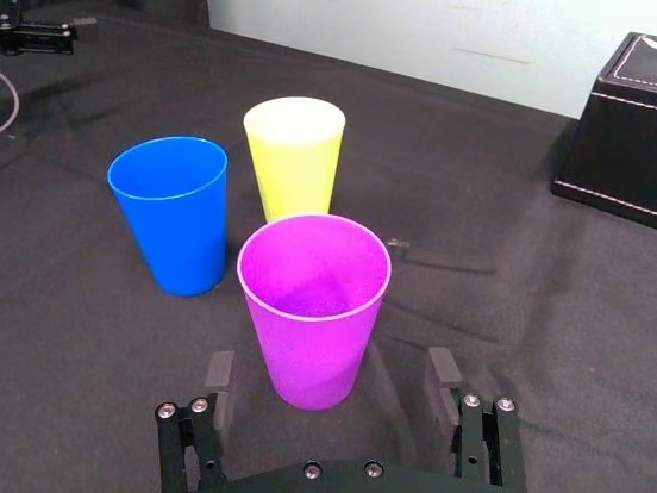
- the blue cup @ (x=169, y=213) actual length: 9 cm
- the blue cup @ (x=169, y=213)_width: 5 cm
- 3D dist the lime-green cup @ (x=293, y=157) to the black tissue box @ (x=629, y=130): 23 cm
